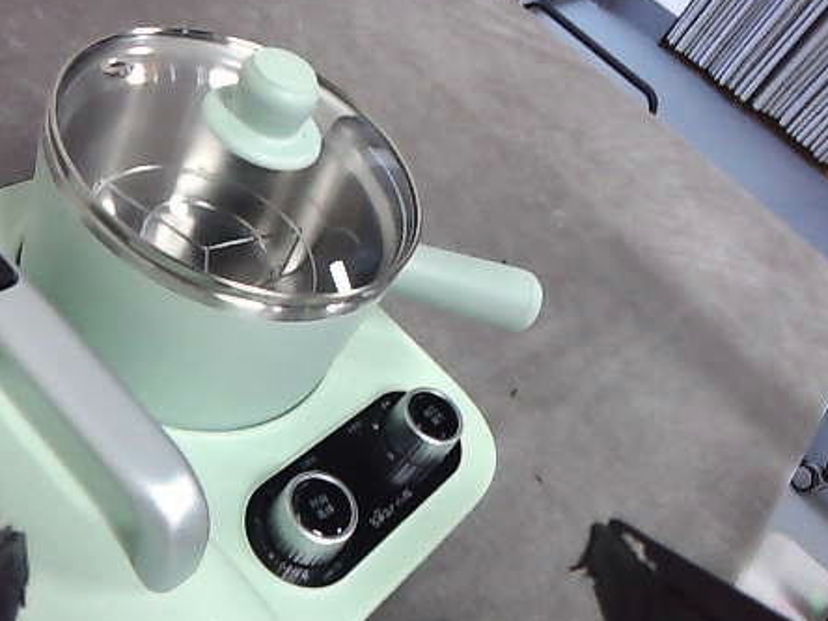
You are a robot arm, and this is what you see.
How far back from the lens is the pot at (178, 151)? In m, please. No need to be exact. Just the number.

0.36

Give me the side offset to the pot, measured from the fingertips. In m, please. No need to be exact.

left: 0.06

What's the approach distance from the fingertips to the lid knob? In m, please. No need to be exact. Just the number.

0.22

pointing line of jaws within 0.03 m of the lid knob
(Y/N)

N

